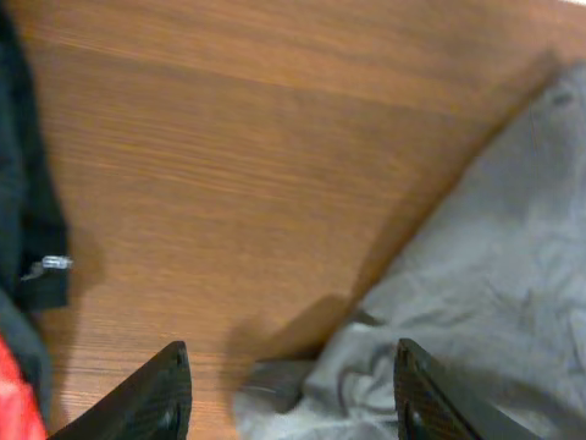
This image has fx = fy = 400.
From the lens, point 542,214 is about 38 cm away.
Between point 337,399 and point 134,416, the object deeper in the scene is point 337,399.
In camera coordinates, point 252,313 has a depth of 34 cm.
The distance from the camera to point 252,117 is 35 cm.
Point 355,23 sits 37 cm from the camera.
